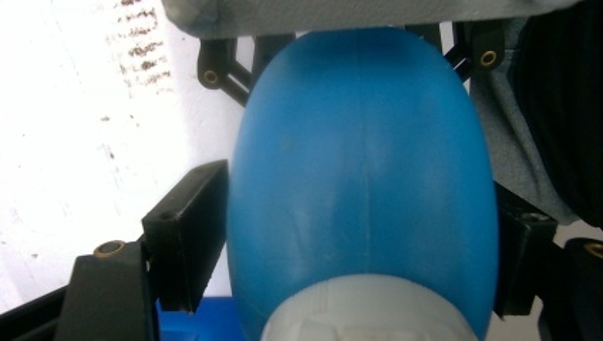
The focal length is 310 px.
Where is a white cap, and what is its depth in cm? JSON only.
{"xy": [357, 307], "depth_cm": 5.3}
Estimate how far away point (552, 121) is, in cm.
29.6
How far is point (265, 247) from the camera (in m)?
0.063
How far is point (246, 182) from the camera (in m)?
0.068
